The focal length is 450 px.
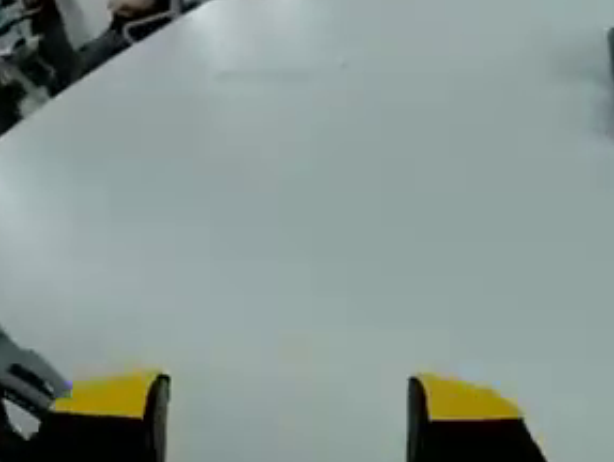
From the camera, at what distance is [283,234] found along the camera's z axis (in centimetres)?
38.4

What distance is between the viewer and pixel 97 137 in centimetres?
64.1

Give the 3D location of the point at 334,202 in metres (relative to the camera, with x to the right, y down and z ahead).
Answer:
(0.025, -0.025, 0.399)

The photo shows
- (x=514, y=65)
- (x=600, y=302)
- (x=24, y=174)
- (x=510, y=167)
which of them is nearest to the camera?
(x=600, y=302)

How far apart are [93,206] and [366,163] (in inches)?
12.44

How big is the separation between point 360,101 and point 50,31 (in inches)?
90.08

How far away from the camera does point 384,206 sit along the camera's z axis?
0.382 metres

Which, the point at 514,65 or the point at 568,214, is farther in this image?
the point at 514,65

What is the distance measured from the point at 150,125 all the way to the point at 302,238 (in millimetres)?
371

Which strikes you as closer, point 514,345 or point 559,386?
point 559,386

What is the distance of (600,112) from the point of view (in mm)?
402

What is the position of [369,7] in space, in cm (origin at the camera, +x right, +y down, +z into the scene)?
(13.2, -44.9, 83.0)

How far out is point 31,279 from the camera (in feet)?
1.334

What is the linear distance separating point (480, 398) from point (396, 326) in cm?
19.2

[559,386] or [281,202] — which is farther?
[281,202]

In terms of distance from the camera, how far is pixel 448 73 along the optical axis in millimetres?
538

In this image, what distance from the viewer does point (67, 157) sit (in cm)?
61.2

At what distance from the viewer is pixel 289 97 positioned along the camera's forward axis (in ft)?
1.914

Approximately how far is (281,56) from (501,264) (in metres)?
0.547

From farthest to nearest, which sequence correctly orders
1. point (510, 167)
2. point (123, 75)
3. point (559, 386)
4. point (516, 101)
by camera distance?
point (123, 75) → point (516, 101) → point (510, 167) → point (559, 386)

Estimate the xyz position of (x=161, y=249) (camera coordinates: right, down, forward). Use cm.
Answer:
(-13.3, 1.9, 40.2)

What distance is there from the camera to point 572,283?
0.901 feet

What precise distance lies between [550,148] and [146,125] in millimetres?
538
